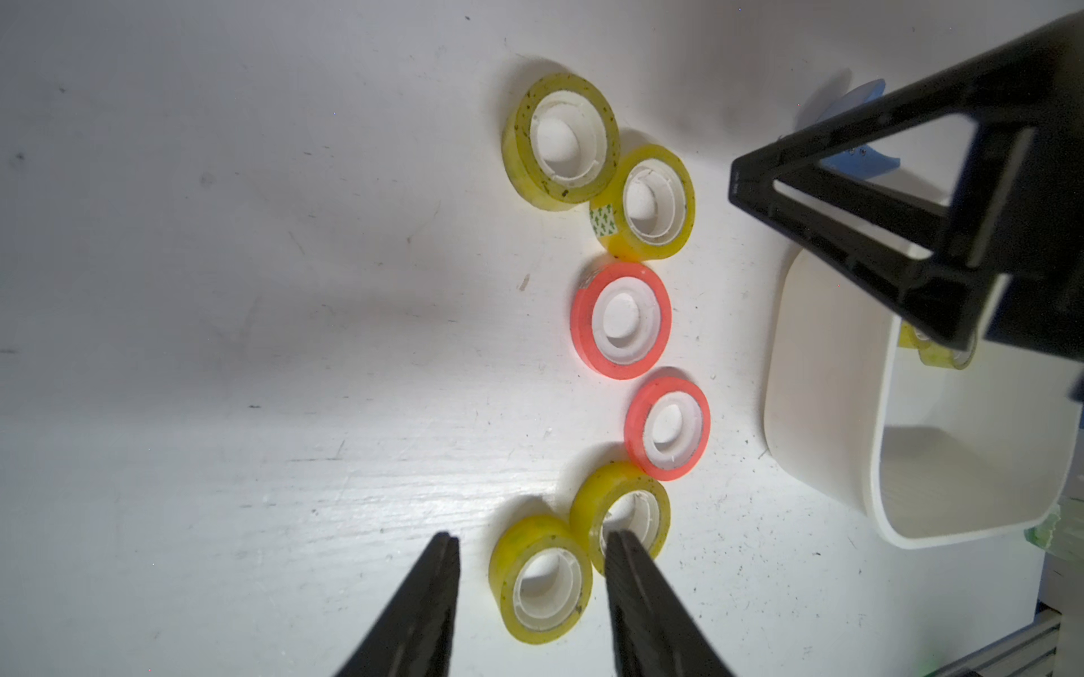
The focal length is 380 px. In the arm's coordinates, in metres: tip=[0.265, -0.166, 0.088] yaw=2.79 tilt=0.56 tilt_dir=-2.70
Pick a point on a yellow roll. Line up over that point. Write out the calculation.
Yellow roll: pixel (562, 100)
Where the gripper would land: (465, 442)
Offset right in the picture: about 0.040 m
Offset up in the picture: about 0.135 m
Picture right, in the arm's axes = (cos(yaw), sin(yaw)) = (cos(2.79), sin(2.79)) = (-0.939, 0.344)
Picture up, in the arm's axes = (-sin(yaw), cos(yaw)) = (-0.344, -0.939)
Move = offset right * picture right + offset up * picture up = 0.040 * (-0.939, 0.344) + 0.135 * (-0.344, -0.939) = (-0.084, -0.113) m
New position = tip + move = (0.265, -0.166) + (-0.084, -0.113) = (0.181, -0.279) m
Distance to move = sqrt((-0.084)^2 + (-0.113)^2) = 0.141 m
Lined up before the move (within 0.02 m)? 0.141 >= 0.02, so no
